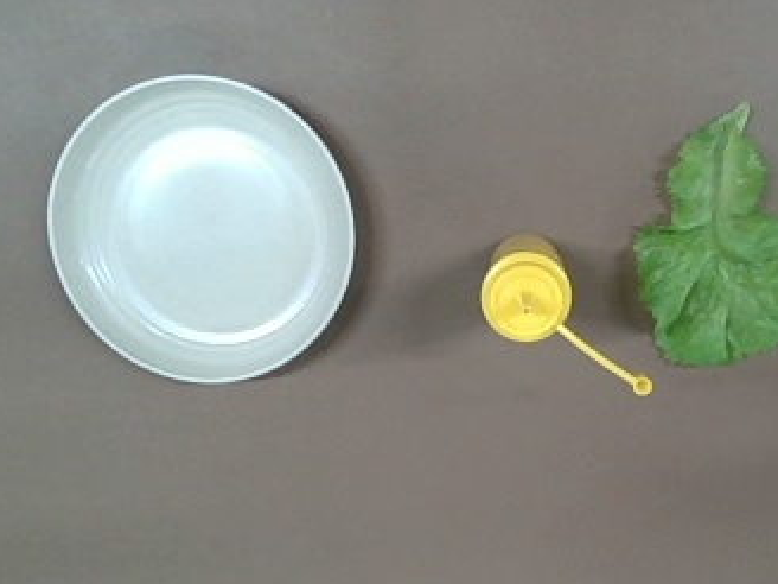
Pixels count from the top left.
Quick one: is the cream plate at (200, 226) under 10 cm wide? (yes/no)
no
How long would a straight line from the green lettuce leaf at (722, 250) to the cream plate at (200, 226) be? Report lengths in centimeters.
34.5 cm or so.
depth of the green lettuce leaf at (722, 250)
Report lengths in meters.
It's roughly 0.602 m from the lens.
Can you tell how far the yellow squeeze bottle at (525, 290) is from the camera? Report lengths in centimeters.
47.0 cm or so.
